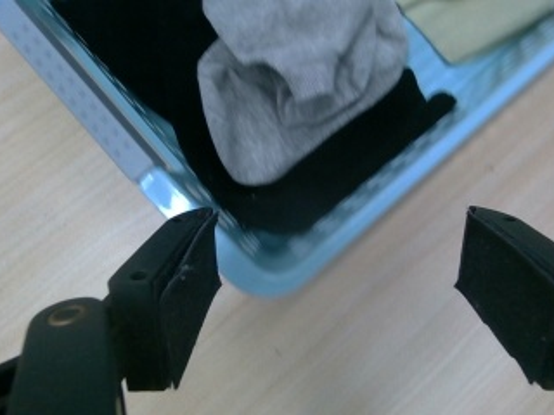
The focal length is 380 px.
(1) Is it the case that the surface at (246,287) lies farther from the camera than the surface at (400,44)?
Solution: no
(2) Find the distance between the surface at (173,49) and the camera. Round it.
Solution: 0.20 m
(3) Tell me the distance from the viewpoint to the surface at (116,31). Round it.
Solution: 0.19 m
(4) Who is nearer to the camera, the surface at (364,37) or the surface at (146,353)?
Solution: the surface at (146,353)
(5) Depth reading at the surface at (123,180)? Round it.
Solution: 0.22 m
(6) how far the surface at (173,49) from the surface at (146,353)
Round it.
Solution: 0.18 m
(7) The surface at (123,180) from the surface at (246,287), distance? Round it.
Solution: 0.12 m
